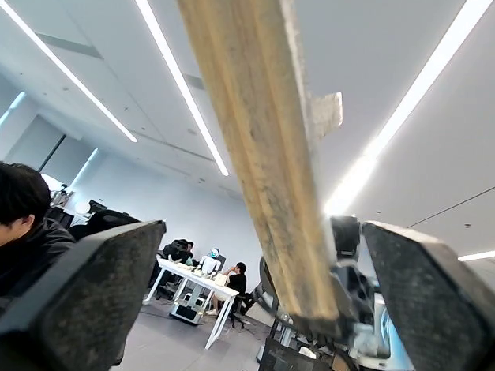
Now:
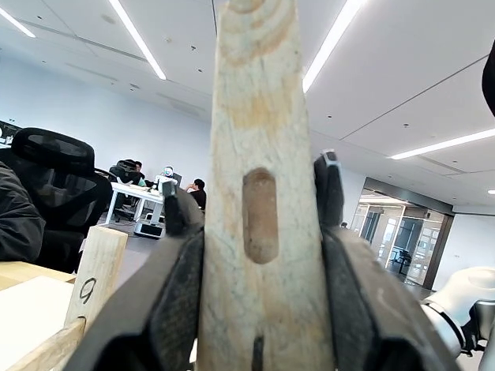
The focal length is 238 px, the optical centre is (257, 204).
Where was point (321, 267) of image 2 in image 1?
moved
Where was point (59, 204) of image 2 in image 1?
hidden
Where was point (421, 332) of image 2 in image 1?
on the gripper
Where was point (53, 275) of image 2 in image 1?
hidden
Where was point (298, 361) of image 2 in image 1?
out of view
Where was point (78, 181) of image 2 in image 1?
hidden
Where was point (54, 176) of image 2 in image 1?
hidden
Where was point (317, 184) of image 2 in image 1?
moved
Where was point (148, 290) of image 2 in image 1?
on the gripper
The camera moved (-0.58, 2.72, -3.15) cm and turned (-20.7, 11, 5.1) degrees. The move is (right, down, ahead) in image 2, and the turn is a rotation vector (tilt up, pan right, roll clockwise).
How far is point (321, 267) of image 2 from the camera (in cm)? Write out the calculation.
Same point in image 1: it moved, so can't triangulate
Depth by eye ≈ 7.3 cm
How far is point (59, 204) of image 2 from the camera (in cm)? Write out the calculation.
Same point in image 1: hidden, so can't triangulate
Depth by eye ≈ 100.4 cm
